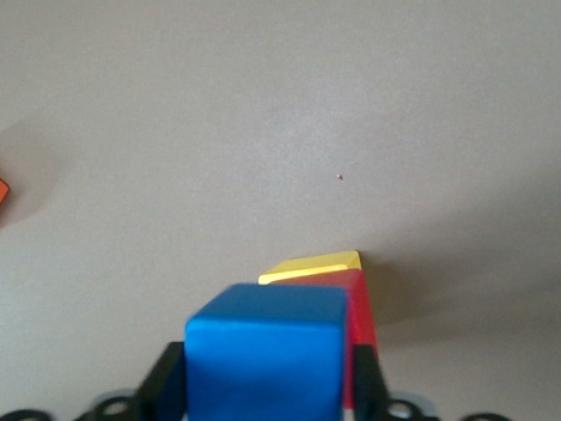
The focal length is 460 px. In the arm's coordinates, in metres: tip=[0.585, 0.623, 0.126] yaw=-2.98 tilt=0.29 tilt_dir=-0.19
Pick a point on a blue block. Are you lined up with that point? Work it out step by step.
Blue block: pixel (262, 345)
Spot straight below the gripper: (274, 368)
Gap right in the image: about 0.005 m (measured parallel to the ground, though from here the point appears left of the landing spot)
Gap up in the image: about 0.016 m
Image right, in the arm's axes = (cos(yaw), sin(yaw)) = (cos(-2.98), sin(-2.98)) = (-0.987, -0.161)
Image up, in the arm's axes = (-sin(yaw), cos(yaw)) = (0.161, -0.987)
Move = gap right * image right + gap up * image up = 0.005 * (-0.987, -0.161) + 0.016 * (0.161, -0.987) = (-0.002, -0.017) m
Target = tip + move = (0.585, 0.623) + (-0.002, -0.017) = (0.583, 0.606) m
Distance to move = sqrt((-0.002)^2 + (-0.017)^2) = 0.017 m
Lined up (within 0.02 m)? 0.017 < 0.02, so yes
